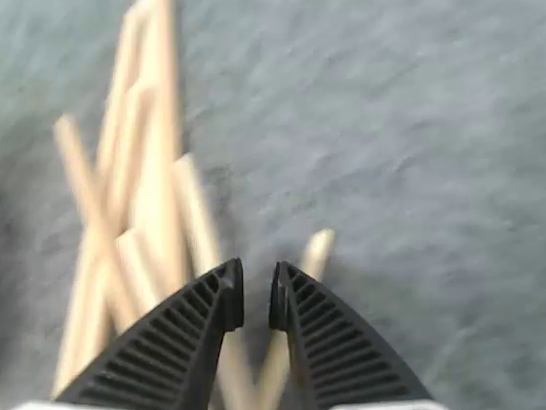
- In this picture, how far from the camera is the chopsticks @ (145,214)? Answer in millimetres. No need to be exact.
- about 144 millimeters
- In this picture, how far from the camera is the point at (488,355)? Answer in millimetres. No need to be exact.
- about 127 millimeters
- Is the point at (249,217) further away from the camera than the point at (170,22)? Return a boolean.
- false
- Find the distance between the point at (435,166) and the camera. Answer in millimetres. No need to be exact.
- about 146 millimeters
